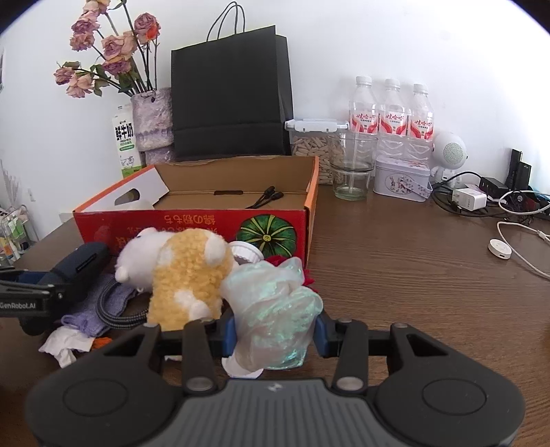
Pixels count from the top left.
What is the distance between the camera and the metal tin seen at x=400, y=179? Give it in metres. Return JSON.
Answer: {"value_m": 0.410}
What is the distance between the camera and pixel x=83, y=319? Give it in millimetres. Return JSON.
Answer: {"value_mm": 184}
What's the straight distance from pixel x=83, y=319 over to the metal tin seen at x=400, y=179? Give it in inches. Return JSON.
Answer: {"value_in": 19.8}
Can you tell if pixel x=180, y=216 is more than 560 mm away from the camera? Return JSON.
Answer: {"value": false}
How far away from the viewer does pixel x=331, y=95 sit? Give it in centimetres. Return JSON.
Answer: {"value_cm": 48.0}
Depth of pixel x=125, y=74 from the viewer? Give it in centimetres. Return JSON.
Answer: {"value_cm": 41.1}
